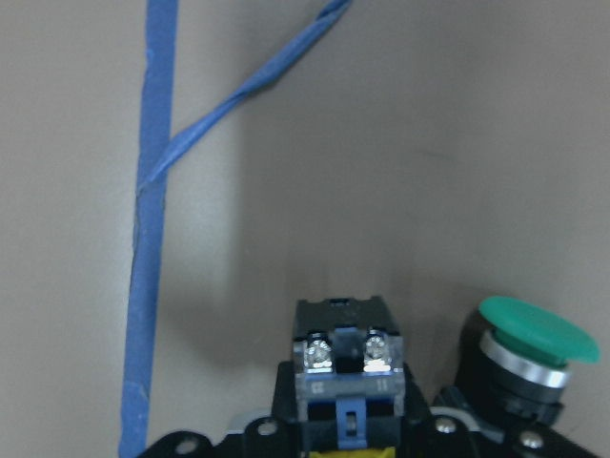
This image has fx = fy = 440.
How far is it from the spot at [298, 19] over to the spot at [301, 109]? In inches, please. Digits only.
=> 1.2
Depth estimate for the spot at [539, 315], please. In inches, please. Digits only.
=> 6.1
What's the z-distance of the spot at [298, 19] from the camera? In inches, please. Digits only.
=> 5.9
For the log: distance between the spot at [479, 416] and the spot at [442, 174]? In inches, please. Digits only.
=> 3.3
distance camera the spot at [442, 174]
In inches, please. Digits only.
=> 6.4
I want to know how far the spot at [253, 57] is from the camera. In inches, please. Digits only.
=> 5.9
How far back from the lens is the spot at [479, 416]? In inches, please. Digits only.
=> 5.9
